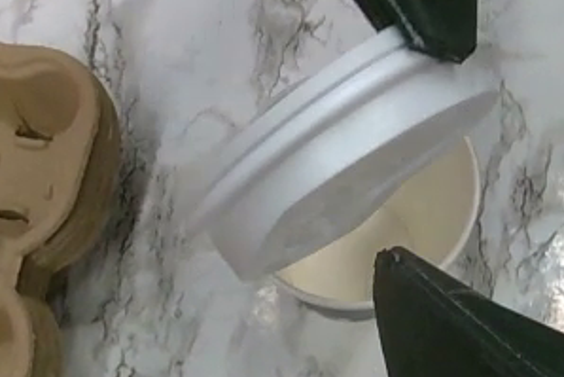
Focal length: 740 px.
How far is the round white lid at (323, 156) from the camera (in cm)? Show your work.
Real size ≈ 6.2 cm
Endpoints: (214, 241), (445, 63)
Size in the image = √((445 − 214)² + (241 − 63)²) = 292 px
Depth = focal length × real size / size in the image = 740 × 6.2 / 292 = 15.7 cm
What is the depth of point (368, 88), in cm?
14.6
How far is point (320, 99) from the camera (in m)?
0.147
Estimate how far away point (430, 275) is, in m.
0.125
